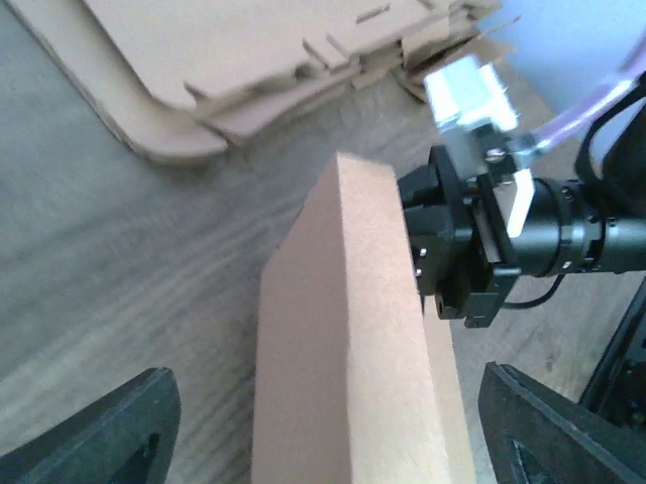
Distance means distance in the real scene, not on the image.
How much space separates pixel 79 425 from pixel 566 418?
80 mm

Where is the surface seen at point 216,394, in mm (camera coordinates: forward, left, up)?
(284, 80, -108)

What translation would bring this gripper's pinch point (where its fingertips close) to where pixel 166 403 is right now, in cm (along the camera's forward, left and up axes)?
(-0.6, 3.7, -0.1)

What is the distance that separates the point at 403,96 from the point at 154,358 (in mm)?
380

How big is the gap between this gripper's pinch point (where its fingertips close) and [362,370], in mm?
48

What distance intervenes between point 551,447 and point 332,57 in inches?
15.51

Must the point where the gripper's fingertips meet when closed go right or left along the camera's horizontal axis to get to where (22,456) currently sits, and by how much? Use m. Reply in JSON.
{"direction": "left", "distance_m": 0.044}

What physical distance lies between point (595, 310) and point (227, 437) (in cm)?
41.6

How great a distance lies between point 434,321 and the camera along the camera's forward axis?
35.4 centimetres

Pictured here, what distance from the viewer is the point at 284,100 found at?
36.0 cm

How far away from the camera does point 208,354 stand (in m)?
0.293

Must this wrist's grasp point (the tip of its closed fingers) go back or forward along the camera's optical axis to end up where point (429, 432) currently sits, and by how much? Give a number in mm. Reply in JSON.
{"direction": "forward", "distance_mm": 44}

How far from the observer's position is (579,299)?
443 mm

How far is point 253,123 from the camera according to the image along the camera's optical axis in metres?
0.341

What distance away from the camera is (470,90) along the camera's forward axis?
16.6 cm

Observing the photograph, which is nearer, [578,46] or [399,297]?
[399,297]

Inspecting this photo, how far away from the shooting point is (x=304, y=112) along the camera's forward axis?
40.5cm

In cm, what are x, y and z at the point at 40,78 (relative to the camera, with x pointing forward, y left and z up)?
(32.5, 23.8, 13.9)

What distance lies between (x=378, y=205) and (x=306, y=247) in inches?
1.84

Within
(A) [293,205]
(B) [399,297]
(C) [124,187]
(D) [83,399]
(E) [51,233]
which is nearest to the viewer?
(B) [399,297]

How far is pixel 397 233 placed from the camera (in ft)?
0.584

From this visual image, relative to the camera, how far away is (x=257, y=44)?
375mm

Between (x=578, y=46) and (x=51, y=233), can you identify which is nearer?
(x=51, y=233)

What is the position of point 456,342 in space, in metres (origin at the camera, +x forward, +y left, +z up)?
(0.368, -0.121, -0.091)

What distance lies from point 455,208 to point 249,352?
0.619ft

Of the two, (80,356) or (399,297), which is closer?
(399,297)

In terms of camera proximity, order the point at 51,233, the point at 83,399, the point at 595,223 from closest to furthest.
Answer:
the point at 595,223, the point at 83,399, the point at 51,233
